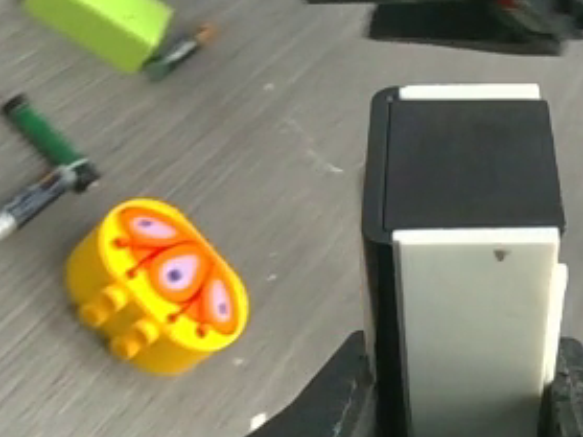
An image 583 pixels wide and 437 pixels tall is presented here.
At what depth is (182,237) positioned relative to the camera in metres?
0.351

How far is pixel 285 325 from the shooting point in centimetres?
40.2

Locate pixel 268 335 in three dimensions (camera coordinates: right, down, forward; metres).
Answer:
(-0.008, 0.050, 0.394)

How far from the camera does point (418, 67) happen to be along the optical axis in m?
0.539

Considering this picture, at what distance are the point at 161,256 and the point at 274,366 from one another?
7.7 centimetres

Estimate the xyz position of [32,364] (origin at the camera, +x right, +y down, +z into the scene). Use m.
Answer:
(-0.087, 0.051, 0.335)

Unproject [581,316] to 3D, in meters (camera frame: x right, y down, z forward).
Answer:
(0.176, 0.060, 0.526)

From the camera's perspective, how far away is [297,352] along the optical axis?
39.8 cm

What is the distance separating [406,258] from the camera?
0.102m

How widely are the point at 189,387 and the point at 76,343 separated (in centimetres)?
4.5

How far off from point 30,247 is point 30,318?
1.09 inches

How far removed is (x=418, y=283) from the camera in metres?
0.104

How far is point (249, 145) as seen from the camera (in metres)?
0.435

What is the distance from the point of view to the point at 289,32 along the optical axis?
1.598 ft

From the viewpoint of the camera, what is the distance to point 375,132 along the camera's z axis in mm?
112

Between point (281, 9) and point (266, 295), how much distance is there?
169mm

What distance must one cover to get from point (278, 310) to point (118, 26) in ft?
0.444
